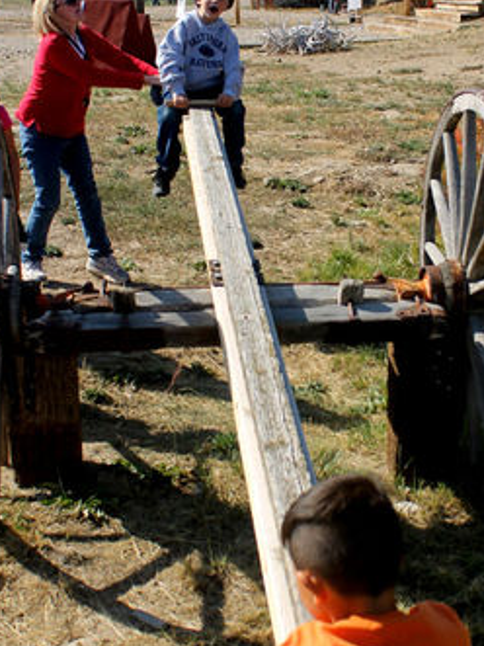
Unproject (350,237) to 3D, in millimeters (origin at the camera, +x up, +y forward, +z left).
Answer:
(670, 8501, -848)

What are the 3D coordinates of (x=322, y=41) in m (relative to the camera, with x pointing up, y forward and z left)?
(5.68, 22.26, -1.65)

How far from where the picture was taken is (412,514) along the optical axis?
4.42 meters

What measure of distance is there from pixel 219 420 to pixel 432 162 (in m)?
1.62

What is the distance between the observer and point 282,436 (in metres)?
3.22

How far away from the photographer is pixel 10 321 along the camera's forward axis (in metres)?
4.19

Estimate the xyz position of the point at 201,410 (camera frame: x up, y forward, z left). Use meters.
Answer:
(-0.45, 5.51, 0.20)

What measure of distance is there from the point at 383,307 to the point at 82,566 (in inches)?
60.8

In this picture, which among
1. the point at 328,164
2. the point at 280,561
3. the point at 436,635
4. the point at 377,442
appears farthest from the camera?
the point at 328,164

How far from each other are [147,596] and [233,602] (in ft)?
1.03

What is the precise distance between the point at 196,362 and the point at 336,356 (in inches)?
31.7

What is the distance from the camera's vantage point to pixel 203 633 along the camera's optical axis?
12.1 ft

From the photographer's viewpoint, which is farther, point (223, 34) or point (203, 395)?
point (223, 34)

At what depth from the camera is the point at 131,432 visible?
5236 millimetres

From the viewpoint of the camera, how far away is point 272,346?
3.78 m

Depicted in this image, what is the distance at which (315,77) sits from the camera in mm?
18090

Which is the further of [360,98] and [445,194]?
[360,98]

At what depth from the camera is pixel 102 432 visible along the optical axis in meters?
5.23

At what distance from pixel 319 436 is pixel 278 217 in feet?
13.8

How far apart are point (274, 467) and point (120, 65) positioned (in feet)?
13.7

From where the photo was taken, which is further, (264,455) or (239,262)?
(239,262)

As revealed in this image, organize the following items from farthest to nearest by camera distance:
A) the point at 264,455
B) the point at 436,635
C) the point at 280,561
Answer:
the point at 264,455
the point at 280,561
the point at 436,635

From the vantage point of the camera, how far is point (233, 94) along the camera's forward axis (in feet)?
23.7
